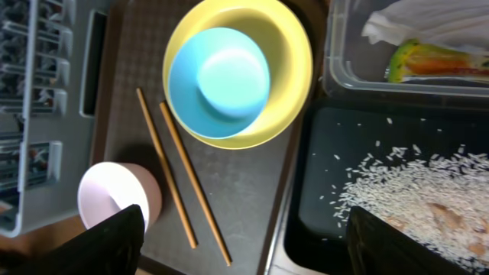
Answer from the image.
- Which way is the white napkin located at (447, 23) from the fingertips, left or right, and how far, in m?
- Measured left/right from the fingertips, the white napkin sits 0.186 m right.
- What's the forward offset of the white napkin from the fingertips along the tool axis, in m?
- The forward distance from the fingertips along the gripper's axis to the white napkin is 0.176 m.
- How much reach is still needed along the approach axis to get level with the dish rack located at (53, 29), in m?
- Measured along the approach axis, the fingertips are short of the dish rack by 0.255 m.
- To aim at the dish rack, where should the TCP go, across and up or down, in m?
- To point right at the dish rack, I need to shift 0.233 m left and 0.066 m up.
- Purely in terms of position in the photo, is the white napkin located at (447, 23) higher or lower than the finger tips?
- The white napkin located at (447, 23) is higher in the photo.
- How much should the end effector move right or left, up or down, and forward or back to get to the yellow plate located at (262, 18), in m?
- Getting the fingertips onto the yellow plate requires moving 0.022 m right, 0.076 m up and 0.251 m forward.
